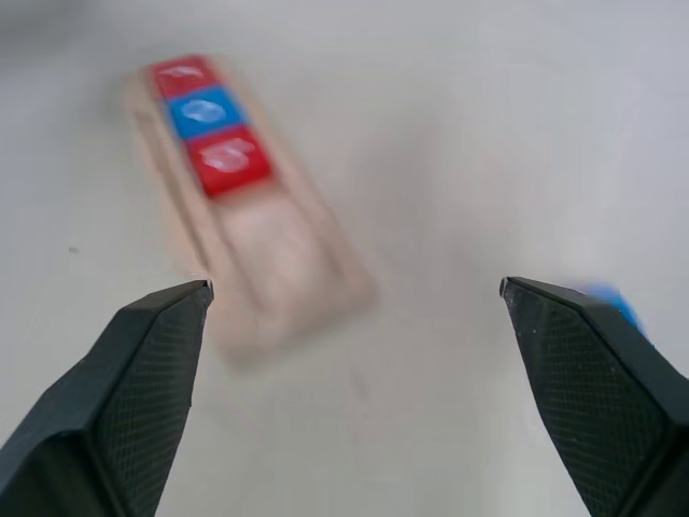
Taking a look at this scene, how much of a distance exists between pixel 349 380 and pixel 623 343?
110 mm

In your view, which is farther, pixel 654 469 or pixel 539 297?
pixel 539 297

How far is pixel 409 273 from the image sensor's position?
0.19 meters

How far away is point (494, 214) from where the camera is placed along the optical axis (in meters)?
0.21

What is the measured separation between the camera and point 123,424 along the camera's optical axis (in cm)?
6.1

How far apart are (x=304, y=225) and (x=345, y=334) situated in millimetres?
53

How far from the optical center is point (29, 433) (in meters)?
0.06

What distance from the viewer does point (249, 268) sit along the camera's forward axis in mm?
180

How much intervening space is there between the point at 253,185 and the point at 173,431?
0.14 metres

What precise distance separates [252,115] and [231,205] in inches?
2.26

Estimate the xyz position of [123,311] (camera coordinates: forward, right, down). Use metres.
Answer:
(0.075, -0.038, 0.009)

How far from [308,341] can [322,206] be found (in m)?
0.07

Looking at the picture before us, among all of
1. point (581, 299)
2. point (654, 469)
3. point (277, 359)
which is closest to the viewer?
point (654, 469)

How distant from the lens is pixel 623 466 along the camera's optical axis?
62 mm

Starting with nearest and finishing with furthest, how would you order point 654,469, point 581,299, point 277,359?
point 654,469 < point 581,299 < point 277,359

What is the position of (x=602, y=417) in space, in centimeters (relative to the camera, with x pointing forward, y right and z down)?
(6.6, 4.2, 2.5)

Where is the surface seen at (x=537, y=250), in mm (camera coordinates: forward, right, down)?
(195, 92, -4)

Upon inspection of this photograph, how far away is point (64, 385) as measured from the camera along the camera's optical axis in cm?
6.1

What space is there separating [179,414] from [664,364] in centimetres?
8.3

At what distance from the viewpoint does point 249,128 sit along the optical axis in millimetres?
205

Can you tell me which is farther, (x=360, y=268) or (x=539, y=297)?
(x=360, y=268)

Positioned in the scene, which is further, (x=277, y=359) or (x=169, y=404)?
(x=277, y=359)

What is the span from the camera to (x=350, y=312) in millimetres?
176
